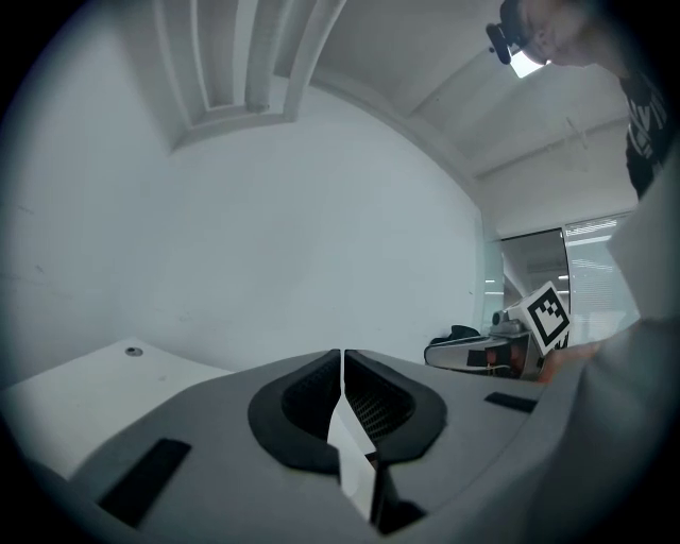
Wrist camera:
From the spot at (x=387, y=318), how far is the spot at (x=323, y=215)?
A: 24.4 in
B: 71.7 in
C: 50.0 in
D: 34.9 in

A

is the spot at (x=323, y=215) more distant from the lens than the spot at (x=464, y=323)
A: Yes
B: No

B

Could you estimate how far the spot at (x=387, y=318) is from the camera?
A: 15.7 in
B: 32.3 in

B

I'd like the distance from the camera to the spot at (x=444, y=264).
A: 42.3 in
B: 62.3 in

A

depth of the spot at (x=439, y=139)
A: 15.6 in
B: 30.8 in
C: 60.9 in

C

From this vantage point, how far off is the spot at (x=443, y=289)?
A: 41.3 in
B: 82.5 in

A

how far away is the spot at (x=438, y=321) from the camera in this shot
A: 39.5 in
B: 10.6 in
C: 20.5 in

A

